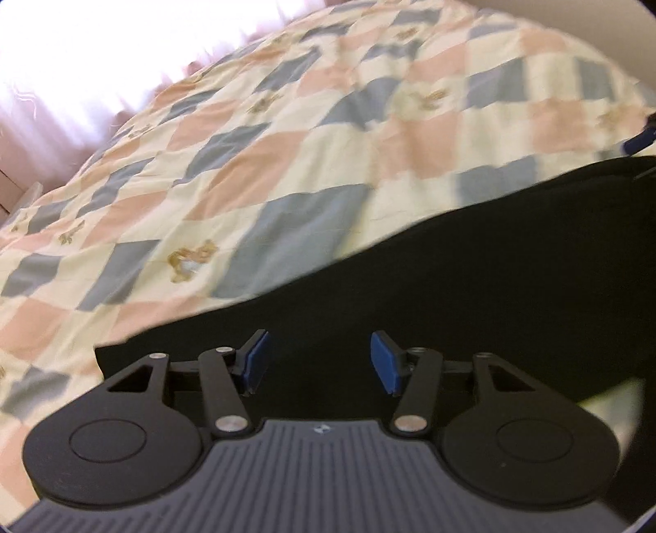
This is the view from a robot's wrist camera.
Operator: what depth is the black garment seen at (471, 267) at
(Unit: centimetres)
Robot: I'd estimate 24 cm.
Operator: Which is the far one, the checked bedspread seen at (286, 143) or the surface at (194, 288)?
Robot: The checked bedspread seen at (286, 143) is the farther one.
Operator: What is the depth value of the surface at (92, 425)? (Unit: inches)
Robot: It's about 2 in away.
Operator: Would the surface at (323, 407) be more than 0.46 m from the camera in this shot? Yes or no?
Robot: no
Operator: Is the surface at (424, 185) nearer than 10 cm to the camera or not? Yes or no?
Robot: no
